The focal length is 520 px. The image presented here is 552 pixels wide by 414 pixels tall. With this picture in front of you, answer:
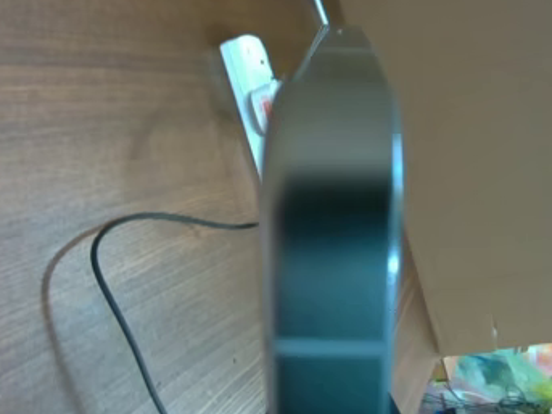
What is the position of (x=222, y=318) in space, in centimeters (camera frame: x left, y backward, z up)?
(4.4, -45.3, -9.5)

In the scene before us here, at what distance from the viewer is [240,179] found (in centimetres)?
52.1

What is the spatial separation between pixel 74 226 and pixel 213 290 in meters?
0.137

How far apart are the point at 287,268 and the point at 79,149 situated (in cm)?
34.5

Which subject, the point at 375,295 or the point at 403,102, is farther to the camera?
the point at 403,102

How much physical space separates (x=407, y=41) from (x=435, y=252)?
0.366 m

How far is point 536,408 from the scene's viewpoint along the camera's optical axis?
7.633 feet

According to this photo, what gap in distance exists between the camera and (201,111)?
1.614ft

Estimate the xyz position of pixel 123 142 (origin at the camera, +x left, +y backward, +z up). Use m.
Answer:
(0.112, -0.403, 0.047)

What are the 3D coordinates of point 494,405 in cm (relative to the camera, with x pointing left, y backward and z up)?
(-105.2, -237.8, -95.4)

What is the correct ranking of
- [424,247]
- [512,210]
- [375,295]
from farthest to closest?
[424,247]
[512,210]
[375,295]

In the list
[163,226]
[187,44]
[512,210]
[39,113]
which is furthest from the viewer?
[512,210]

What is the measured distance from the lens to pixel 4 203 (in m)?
0.317

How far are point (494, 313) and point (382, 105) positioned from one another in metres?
0.936

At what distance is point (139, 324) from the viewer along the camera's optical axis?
37.7 centimetres

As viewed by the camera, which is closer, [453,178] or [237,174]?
[237,174]

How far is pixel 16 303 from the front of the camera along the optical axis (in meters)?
0.309

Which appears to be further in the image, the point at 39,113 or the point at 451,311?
the point at 451,311

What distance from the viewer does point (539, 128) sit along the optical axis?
2.567 feet

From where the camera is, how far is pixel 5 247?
312 millimetres

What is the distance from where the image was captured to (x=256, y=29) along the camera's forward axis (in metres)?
0.612

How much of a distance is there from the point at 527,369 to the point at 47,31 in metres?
2.533

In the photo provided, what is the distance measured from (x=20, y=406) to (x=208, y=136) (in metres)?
0.271
